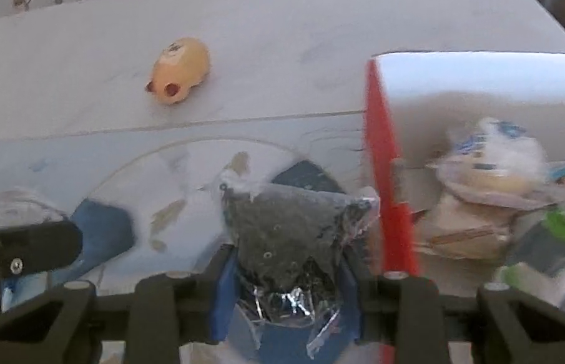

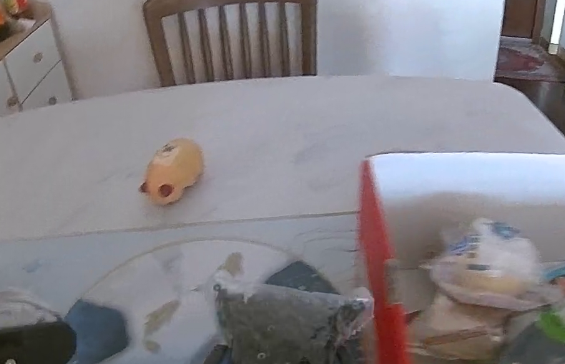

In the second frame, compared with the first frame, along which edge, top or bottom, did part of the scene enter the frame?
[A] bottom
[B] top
B
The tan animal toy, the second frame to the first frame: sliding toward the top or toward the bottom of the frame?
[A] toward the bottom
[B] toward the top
B
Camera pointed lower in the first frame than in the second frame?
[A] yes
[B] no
A
